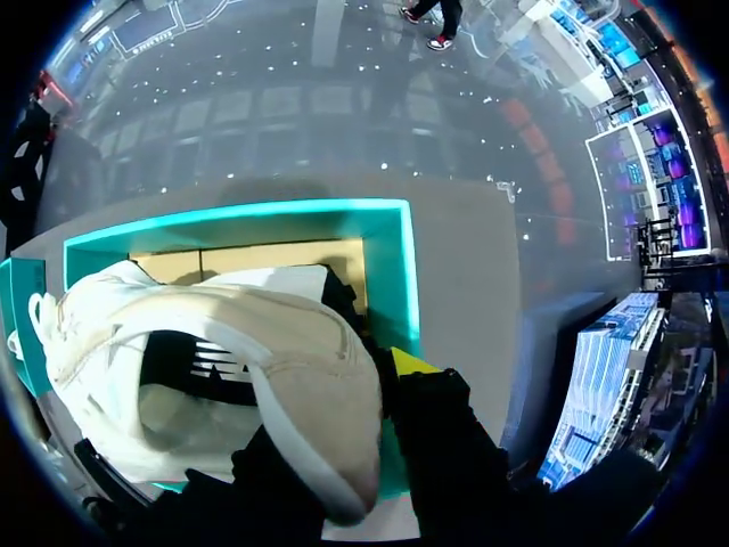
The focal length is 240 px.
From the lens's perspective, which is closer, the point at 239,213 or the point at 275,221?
the point at 239,213

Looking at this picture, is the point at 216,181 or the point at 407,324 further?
the point at 216,181

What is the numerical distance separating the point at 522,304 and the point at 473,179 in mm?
245

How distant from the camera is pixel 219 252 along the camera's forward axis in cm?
25.9

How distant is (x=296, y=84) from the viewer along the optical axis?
295mm

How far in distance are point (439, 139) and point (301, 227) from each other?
278mm

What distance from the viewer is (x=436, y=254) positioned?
0.334 m

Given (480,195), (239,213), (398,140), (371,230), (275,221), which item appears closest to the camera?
(239,213)

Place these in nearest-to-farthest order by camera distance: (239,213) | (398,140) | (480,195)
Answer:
(239,213)
(398,140)
(480,195)

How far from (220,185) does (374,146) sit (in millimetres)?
222

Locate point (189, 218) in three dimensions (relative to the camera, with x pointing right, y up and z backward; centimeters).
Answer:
(-13.0, 3.2, -13.7)

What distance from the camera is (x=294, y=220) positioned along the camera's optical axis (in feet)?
0.588

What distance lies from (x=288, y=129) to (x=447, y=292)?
32.6 centimetres

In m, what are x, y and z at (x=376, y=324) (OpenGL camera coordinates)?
(0.007, -0.069, -0.264)

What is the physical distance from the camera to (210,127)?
261mm

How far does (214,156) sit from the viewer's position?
26.4cm

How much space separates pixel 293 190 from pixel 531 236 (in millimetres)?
428

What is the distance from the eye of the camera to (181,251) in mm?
243

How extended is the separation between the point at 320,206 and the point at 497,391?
17.09 inches

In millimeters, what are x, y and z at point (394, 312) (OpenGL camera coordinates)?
(21, -43, -204)

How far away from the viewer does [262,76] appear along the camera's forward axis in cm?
28.2

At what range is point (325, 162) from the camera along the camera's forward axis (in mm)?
303

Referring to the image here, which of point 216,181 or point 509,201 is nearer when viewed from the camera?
point 216,181
